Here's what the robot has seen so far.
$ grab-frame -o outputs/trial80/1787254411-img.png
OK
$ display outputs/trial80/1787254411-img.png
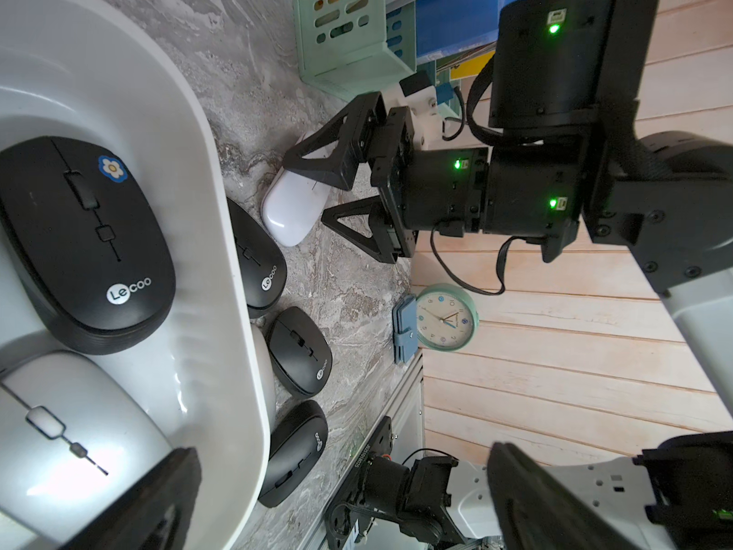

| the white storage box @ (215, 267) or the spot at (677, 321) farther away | spot at (677, 321) |
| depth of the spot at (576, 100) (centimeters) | 17.3 |
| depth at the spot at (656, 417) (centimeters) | 57.4 |
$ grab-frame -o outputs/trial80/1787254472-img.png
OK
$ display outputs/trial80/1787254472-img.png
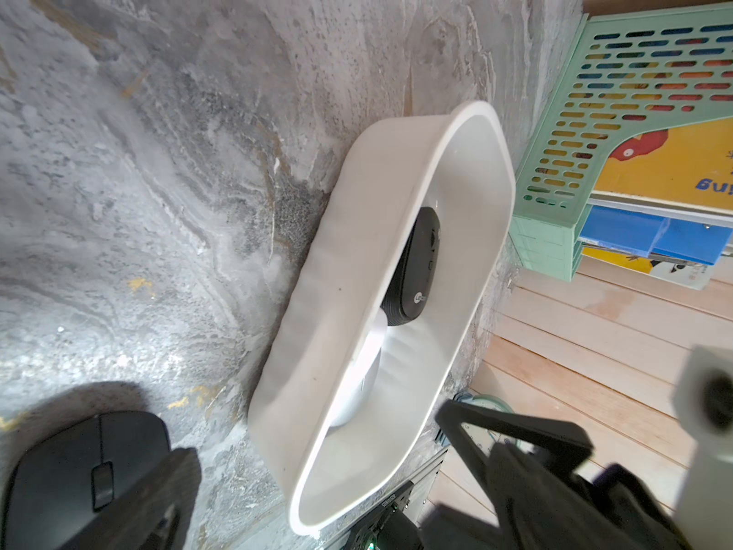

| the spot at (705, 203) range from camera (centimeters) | 33.9 |
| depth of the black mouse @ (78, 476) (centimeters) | 10.8 |
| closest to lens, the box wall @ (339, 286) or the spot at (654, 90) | box wall @ (339, 286) |
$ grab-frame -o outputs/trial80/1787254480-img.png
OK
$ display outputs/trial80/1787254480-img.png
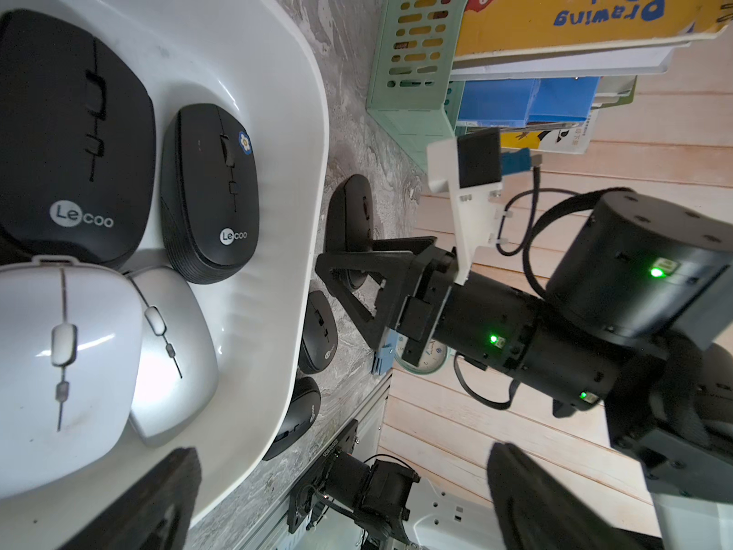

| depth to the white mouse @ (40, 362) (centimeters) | 9.5 |
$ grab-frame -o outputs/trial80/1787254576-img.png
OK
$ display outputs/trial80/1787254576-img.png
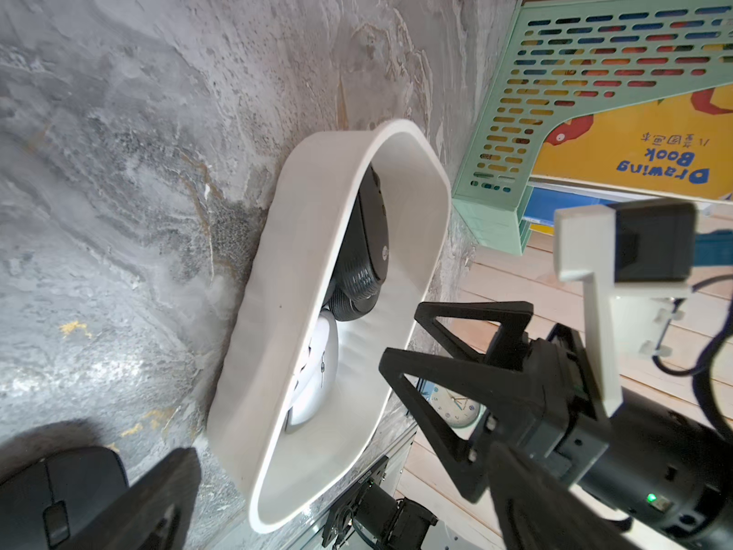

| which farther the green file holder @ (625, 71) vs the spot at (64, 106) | green file holder @ (625, 71) |
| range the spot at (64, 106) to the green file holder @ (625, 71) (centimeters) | 51.8 |
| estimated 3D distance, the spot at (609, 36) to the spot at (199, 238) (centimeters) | 50.8 |
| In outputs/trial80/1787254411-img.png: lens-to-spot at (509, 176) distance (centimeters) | 20.0 |
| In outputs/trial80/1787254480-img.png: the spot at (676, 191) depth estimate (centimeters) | 55.4 |
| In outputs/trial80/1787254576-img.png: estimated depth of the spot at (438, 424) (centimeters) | 16.0 |
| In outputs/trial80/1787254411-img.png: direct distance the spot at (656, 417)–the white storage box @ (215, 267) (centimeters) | 75.5 |
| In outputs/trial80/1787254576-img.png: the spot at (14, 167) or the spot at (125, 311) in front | spot at (14, 167) |
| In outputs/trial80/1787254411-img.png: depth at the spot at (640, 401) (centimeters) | 57.9 |
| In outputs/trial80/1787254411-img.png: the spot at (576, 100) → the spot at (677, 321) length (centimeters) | 13.4 |
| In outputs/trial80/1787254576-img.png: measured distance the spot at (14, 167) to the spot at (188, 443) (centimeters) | 16.5 |
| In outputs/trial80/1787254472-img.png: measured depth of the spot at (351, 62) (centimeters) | 16.7 |
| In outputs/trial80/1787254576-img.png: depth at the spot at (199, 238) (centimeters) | 15.5 |
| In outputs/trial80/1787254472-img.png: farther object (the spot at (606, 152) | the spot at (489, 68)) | spot at (606, 152) |
